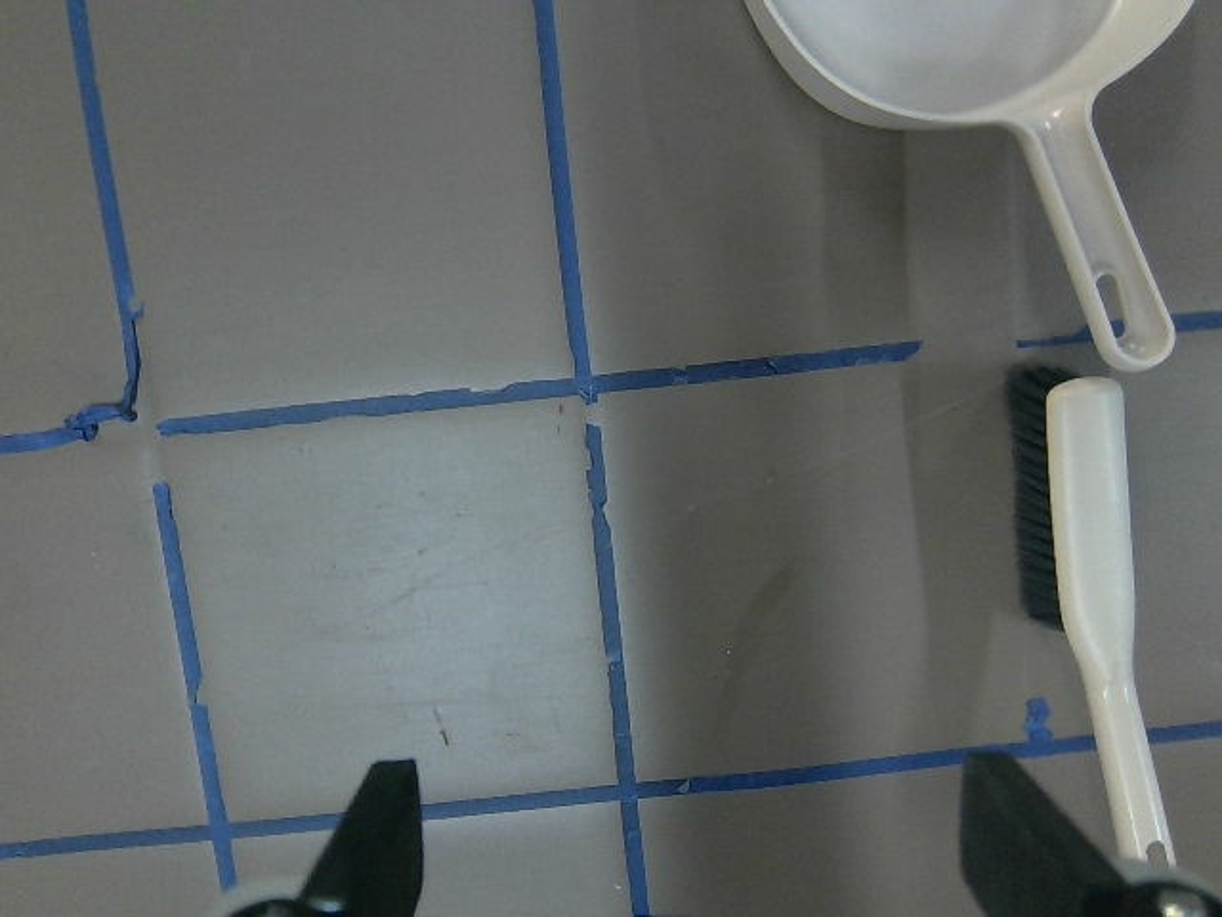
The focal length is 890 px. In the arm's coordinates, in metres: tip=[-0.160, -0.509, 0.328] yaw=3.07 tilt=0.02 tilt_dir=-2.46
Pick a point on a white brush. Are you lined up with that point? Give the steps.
White brush: pixel (1093, 554)
Going straight down, the gripper lands at: (632, 506)
Gap right in the image ≈ 0.231 m
Gap up in the image ≈ -0.021 m
Image right, in the arm's axes = (cos(yaw), sin(yaw)) = (cos(3.07), sin(3.07)) = (-0.997, 0.072)
Image up, in the arm's axes = (-sin(yaw), cos(yaw)) = (-0.072, -0.997)
Move = gap right × image right + gap up × image up = 0.231 × (-0.997, 0.072) + (-0.021) × (-0.072, -0.997) = (-0.229, 0.038) m
New position = tip + move = (-0.160, -0.509) + (-0.229, 0.038) = (-0.389, -0.471) m
Distance to move = √((-0.229)² + 0.038²) = 0.232 m
Lined up (within 0.02 m)? 0.232 ≥ 0.02, so no
